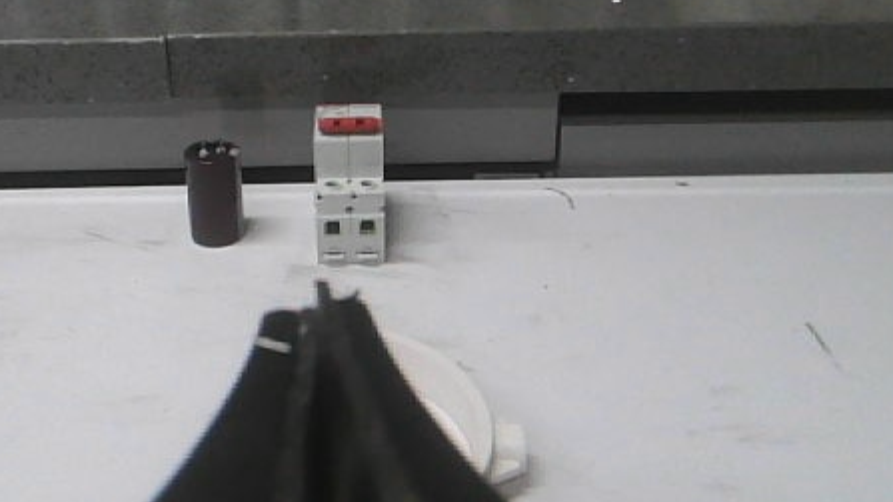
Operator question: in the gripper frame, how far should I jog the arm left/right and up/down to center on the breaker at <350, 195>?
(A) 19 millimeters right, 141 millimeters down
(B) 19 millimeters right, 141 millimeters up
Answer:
(A)
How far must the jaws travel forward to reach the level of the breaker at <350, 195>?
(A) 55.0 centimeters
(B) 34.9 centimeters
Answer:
(B)
